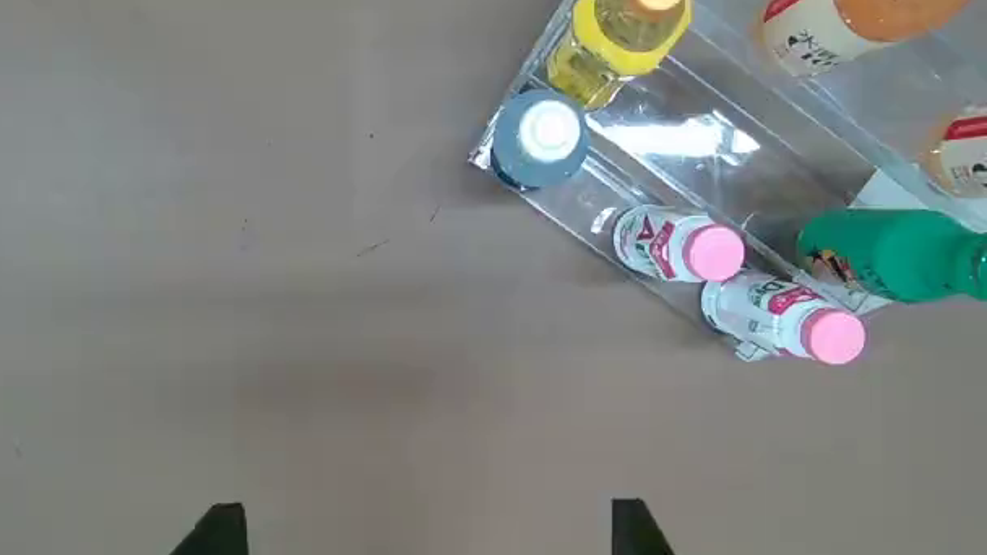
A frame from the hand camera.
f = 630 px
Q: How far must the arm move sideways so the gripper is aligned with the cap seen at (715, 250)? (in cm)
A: right by 17.9 cm
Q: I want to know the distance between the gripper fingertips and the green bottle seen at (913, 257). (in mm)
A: 400 mm
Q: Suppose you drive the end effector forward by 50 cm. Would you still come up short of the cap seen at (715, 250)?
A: nope
